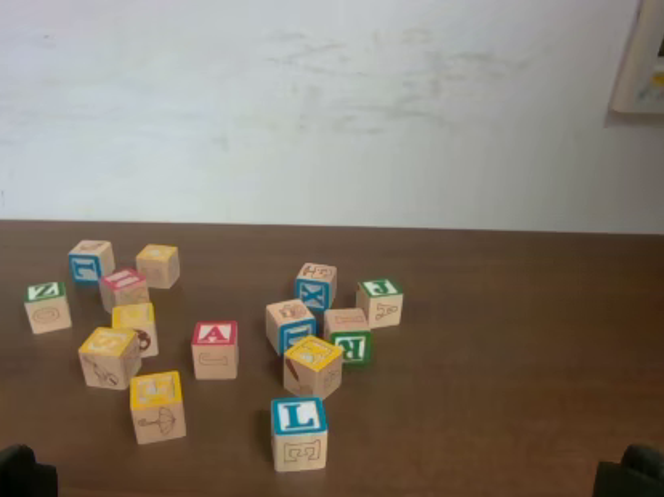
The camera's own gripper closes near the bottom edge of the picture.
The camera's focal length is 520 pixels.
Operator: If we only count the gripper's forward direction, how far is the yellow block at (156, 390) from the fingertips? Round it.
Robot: I'd say 0.19 m.
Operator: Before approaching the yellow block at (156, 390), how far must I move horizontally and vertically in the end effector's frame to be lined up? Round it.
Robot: Move the gripper 0.09 m left and 0.12 m down.
